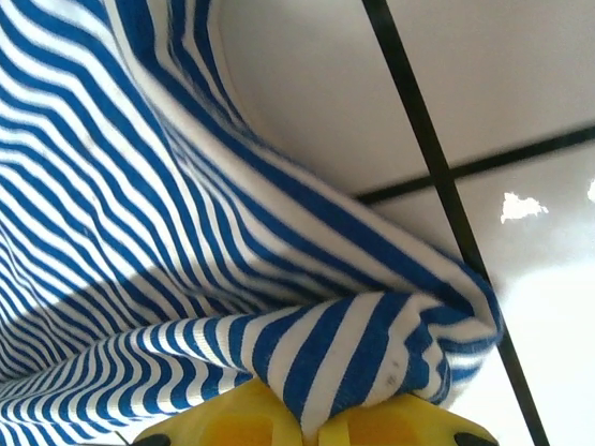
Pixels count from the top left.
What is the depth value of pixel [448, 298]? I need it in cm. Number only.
9.2
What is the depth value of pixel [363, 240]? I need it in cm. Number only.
9.1
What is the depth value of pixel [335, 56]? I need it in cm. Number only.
8.2
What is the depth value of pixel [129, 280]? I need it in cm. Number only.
13.3
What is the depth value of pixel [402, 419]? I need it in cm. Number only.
6.8
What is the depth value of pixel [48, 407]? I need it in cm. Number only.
16.8
